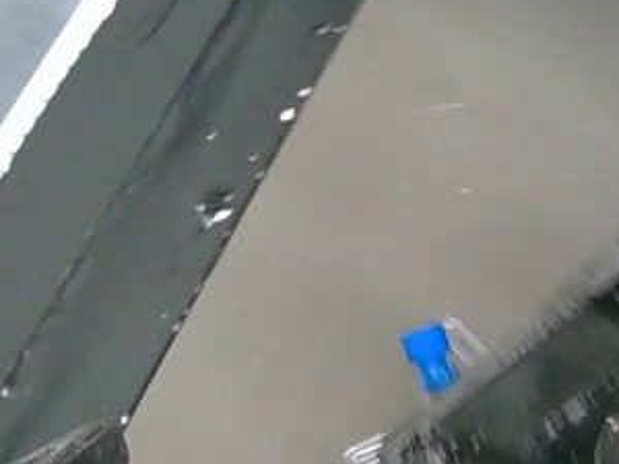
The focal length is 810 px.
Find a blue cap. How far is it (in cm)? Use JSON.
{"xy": [428, 349], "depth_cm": 22.1}
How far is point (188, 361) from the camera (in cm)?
41.7
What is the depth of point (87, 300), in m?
0.409
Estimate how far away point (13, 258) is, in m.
0.404
